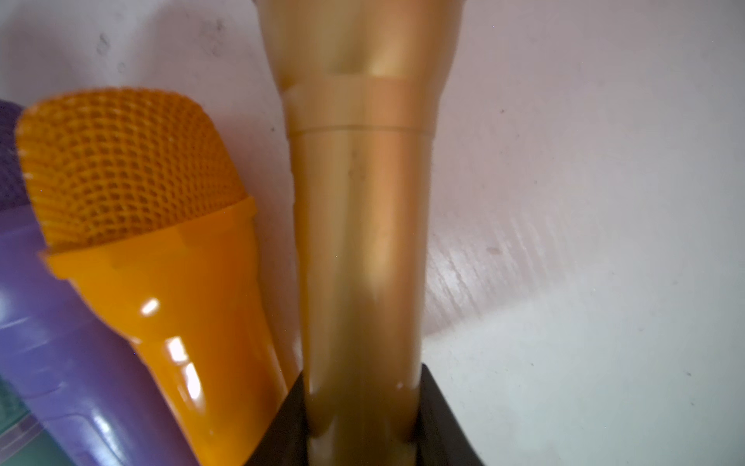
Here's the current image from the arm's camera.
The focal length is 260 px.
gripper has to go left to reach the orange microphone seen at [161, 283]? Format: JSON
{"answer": true}

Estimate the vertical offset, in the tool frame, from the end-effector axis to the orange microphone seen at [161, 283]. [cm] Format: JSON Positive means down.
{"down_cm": -5.1}

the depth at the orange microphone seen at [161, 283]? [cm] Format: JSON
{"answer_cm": 6.1}

